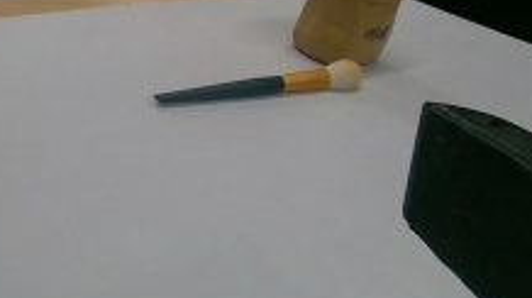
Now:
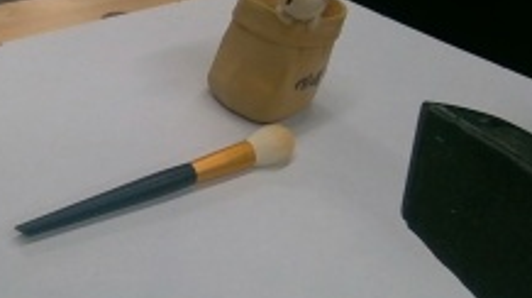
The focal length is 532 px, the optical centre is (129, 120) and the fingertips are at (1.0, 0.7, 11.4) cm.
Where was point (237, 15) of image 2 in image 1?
out of view
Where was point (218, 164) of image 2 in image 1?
[301, 80]
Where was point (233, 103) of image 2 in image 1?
[313, 51]
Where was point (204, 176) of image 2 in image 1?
[290, 87]
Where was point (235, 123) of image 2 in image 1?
[315, 64]
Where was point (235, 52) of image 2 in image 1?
[316, 9]
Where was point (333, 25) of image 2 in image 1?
out of view
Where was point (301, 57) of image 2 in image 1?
[370, 10]
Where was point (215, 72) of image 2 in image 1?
[300, 26]
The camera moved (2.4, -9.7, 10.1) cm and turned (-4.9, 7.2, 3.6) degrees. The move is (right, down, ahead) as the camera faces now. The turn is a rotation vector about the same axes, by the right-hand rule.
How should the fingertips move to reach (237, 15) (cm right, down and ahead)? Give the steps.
Match in image 1: out of view, so can't triangulate
Estimated depth ≈ 35.3 cm
Right of the camera = (x − centre x) × depth / focal length = (237 − 129) × 35.3 / 532 = 7.2 cm
Down from the camera = (y − centre y) × depth / focal length = (15 − 120) × 35.3 / 532 = -7.0 cm
Offset = (right, down, depth) − fingertips = (7.2, -7.0, 35.3) − (1.0, 0.7, 11.4) = (6.2, -7.7, 23.9) cm
Between the fingers? no
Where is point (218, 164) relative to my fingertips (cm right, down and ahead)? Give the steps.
Match in image 1: (301, 80)
Lens distortion: small
With the camera's turn undone = (301, 80) rotated by (4.9, -7.2, -3.6) degrees = (227, 27)
Shift in y = 27 − 164 = -137 px
Pixels from centre = 27 − 120 = -93 px
Depth = (focal length × move down − pixels from centre × move ahead) / shift = (532 × (-9.7) − (-93) × 10.1) / (-137) = (-5160.4 − (-939.3)) / (-137) = -4221.1 / (-137) = 30.8 cm
Right of the camera = (x − centre x) × depth / focal length = (218 − 129) × 30.8 / 532 = 5.2 cm
Down from the camera = (y − centre y) × depth / focal length = (164 − 120) × 30.8 / 532 = 2.5 cm
Offset = (right, down, depth) − fingertips = (5.2, 2.5, 30.8) − (1.0, 0.7, 11.4) = (4.2, 1.8, 19.4) cm
Between the fingers? no
